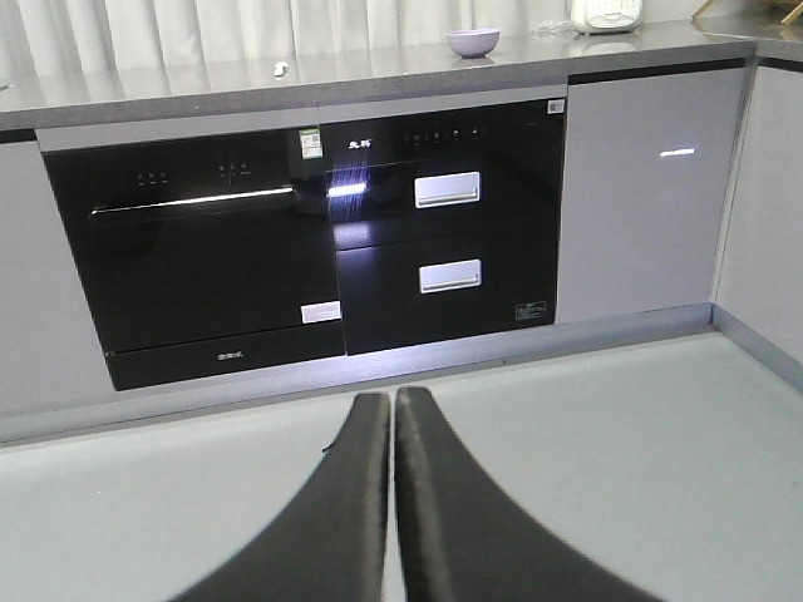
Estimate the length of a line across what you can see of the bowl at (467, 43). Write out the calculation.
Physical span ≈ 11.3 cm
Endpoints: (450, 45), (497, 41)
Span in pixels = √((497 − 450)² + (45 − 41)²) = 47 px
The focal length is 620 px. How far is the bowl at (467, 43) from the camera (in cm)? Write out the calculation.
Distance = focal length × physical span ÷ span in pixels = 620 × 11.3 ÷ 47 = 149.1 cm
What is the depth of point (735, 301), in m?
1.667
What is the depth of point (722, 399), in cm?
153.7
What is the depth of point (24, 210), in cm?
132.9
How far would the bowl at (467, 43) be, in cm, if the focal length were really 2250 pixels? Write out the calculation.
Distance = focal length × physical span ÷ span in pixels = 2250 × 11.3 ÷ 47 = 541.0 cm
